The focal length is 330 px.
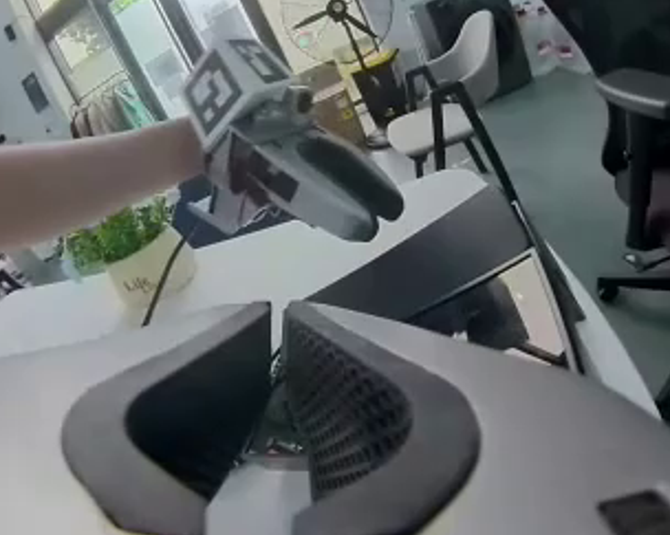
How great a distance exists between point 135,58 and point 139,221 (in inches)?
143.02

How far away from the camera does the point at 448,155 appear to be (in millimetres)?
1956

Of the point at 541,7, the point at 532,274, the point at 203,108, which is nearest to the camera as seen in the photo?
the point at 532,274

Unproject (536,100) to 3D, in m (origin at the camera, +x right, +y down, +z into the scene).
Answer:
(1.423, -1.020, 1.945)

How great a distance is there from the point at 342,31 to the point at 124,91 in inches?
91.47

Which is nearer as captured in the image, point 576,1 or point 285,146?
point 285,146

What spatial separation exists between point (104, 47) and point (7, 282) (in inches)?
116.62

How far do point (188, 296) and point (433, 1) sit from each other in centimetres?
236.5

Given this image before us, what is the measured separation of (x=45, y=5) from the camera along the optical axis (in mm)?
2112

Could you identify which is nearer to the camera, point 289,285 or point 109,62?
point 289,285

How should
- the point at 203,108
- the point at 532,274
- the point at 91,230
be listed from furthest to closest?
the point at 91,230
the point at 203,108
the point at 532,274

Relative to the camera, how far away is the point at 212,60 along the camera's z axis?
204 millimetres

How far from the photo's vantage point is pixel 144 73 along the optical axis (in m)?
2.793

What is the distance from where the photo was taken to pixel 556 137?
5.286 feet

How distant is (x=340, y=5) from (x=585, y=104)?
66.78 inches

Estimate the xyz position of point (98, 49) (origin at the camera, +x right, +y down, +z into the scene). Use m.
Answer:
(-2.618, -2.226, 2.533)

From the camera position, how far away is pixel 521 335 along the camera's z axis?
0.440ft

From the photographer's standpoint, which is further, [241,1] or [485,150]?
[241,1]

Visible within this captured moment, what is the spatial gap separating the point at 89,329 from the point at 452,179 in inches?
21.93

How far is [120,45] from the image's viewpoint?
2531mm

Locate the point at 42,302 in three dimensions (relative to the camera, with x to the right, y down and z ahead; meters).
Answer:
(-0.618, 0.126, 0.596)

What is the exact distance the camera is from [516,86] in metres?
2.133

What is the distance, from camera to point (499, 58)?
1992mm
